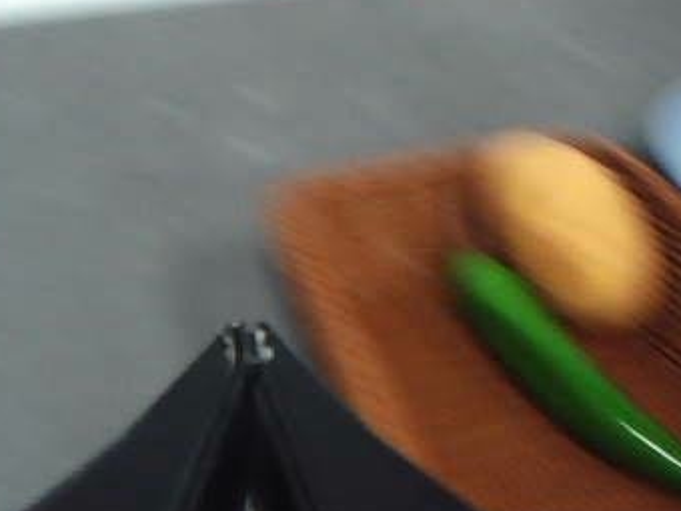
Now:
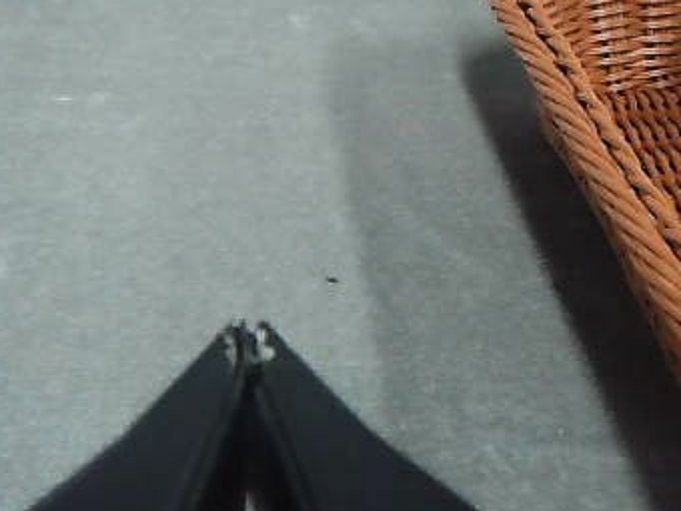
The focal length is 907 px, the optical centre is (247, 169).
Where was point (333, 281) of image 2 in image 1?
hidden
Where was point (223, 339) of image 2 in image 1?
on the gripper
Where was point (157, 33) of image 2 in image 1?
[15, 249]
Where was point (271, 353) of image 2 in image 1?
on the gripper
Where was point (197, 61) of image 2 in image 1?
[51, 274]
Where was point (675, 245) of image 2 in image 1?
hidden
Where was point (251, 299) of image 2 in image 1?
out of view
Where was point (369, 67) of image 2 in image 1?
[192, 263]
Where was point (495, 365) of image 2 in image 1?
out of view
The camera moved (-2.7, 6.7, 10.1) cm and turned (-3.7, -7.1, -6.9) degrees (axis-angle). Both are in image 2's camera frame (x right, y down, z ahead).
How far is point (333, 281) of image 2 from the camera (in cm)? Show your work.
Same point in image 1: hidden, so can't triangulate
Estimated depth ≈ 30.5 cm
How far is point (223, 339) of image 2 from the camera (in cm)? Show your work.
Same point in image 1: it moves with the camera, so can't triangulate
Estimated depth ≈ 12.5 cm
